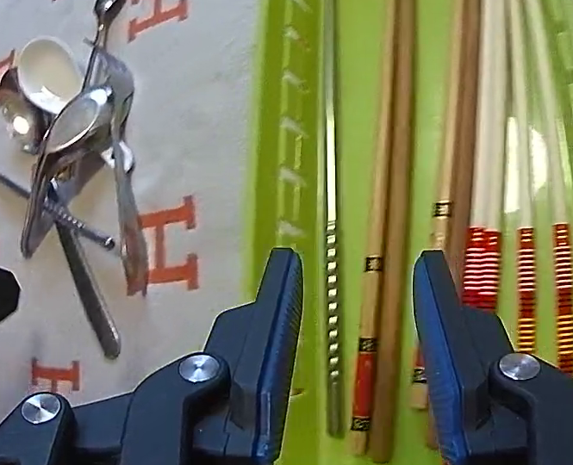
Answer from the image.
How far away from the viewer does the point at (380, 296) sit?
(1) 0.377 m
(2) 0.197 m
2
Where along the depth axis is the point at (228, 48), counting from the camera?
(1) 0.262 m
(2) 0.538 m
1
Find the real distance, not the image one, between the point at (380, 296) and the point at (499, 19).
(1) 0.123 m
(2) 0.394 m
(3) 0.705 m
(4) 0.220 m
1
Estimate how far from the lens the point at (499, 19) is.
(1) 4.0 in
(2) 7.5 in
2
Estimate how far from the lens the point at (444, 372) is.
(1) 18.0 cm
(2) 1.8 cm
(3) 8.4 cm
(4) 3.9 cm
3
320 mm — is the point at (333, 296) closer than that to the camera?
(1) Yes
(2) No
1
